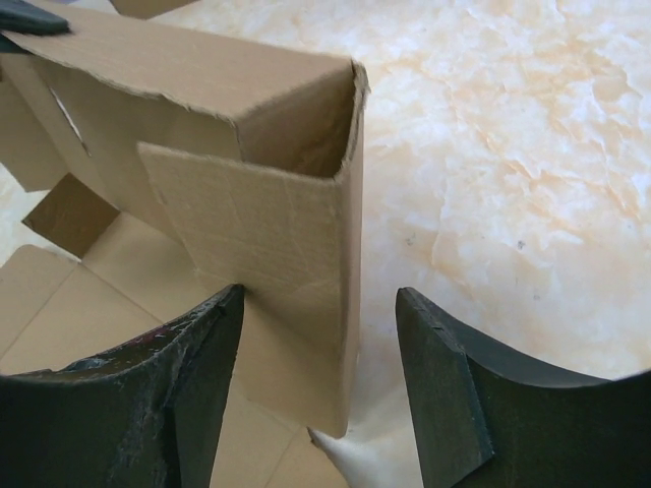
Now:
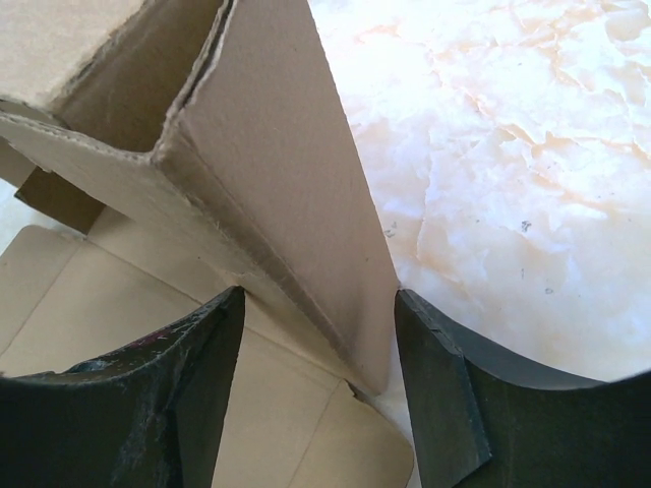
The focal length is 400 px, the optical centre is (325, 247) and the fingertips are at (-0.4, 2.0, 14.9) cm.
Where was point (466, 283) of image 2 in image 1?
[471, 286]
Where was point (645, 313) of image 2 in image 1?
[607, 318]
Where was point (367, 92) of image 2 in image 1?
[393, 118]
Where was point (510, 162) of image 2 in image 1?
[511, 191]
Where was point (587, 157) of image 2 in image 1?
[572, 193]
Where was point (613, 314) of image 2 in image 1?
[584, 318]
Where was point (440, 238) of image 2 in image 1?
[452, 249]
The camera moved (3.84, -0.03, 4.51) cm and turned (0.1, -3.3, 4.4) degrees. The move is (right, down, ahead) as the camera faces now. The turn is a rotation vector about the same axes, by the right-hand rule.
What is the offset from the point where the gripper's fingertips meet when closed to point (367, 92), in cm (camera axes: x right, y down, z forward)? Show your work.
Match in image 1: (393, 118)
Lens distortion: small
Without the rotation = (393, 118) rotated by (-0.1, 3.3, -4.4) degrees = (407, 112)
Shift in x = 407 - 367 = 40 px
Pixels from centre = 407 - 325 = 82 px
Depth = (focal length · move right - pixels from centre · move ahead) / shift = (400 · 3.84 - 82 · 4.51) / 40 = (1536 - 369.82) / 40 = 1166.18 / 40 = 29.2 cm
Right of the camera = (x - centre x) · depth / focal length = (367 - 325) · 29.2 / 400 = 3.1 cm
Down from the camera = (y - centre y) · depth / focal length = (92 - 247) · 29.2 / 400 = -11.3 cm
Offset = (right, down, depth) - fingertips = (3.1, -11.3, 29.2) - (-0.4, 2.0, 14.9) = (3.5, -13.3, 14.3) cm
Between the fingers? no
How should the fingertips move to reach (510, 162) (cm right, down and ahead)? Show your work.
Match in image 1: (511, 191)
Lens distortion: small
Without the rotation = (511, 191) rotated by (-0.1, 3.3, -4.4) degrees = (535, 175)
Shift in x = 535 - 510 = 25 px
Pixels from centre = 535 - 325 = 210 px
Depth = (focal length · move right - pixels from centre · move ahead) / shift = (400 · 3.84 - 210 · 4.51) / 25 = (1536 - 947.1) / 25 = 588.9 / 25 = 23.6 cm
Right of the camera = (x - centre x) · depth / focal length = (510 - 325) · 23.6 / 400 = 10.9 cm
Down from the camera = (y - centre y) · depth / focal length = (162 - 247) · 23.6 / 400 = -5.0 cm
Offset = (right, down, depth) - fingertips = (10.9, -5.0, 23.6) - (-0.4, 2.0, 14.9) = (11.3, -7.0, 8.7) cm
Between the fingers? no
